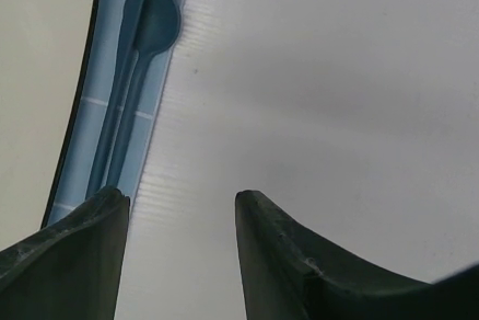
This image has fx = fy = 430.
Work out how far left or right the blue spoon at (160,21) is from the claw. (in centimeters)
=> Left 1.6 centimeters.
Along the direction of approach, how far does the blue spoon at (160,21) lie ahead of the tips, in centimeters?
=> 15.5 centimeters.
